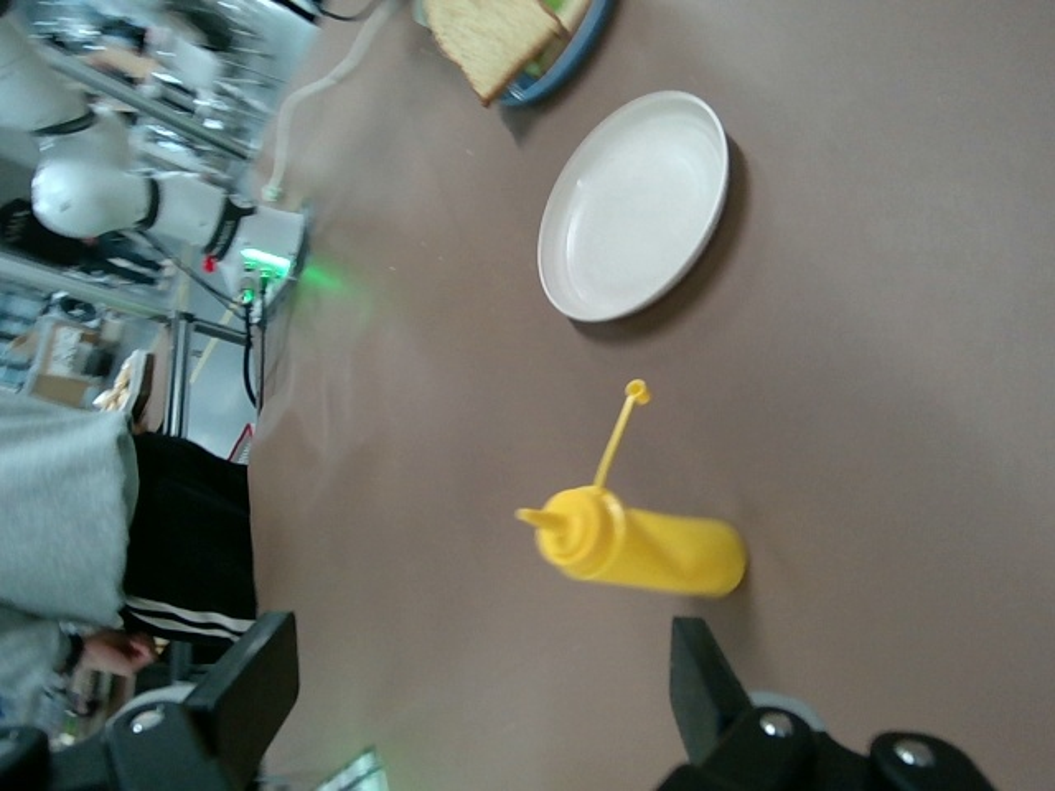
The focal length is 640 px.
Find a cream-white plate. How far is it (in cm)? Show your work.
Position in the image: (635, 205)
Edge pixels: (578, 319), (690, 95)
Span in the image = √((690 − 578)² + (319 − 95)²) = 250 px
Actual span ≈ 19.5 cm
Depth = focal length × actual span ÷ span in the image = 640 × 19.5 ÷ 250 = 49.9 cm
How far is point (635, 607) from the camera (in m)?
0.444
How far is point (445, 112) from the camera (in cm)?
87.8
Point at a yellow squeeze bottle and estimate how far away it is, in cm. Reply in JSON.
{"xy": [599, 539], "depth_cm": 30.7}
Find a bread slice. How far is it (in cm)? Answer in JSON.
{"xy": [492, 37], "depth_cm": 68.5}
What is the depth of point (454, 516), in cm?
62.9
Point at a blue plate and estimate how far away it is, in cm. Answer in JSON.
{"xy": [525, 89], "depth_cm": 70.1}
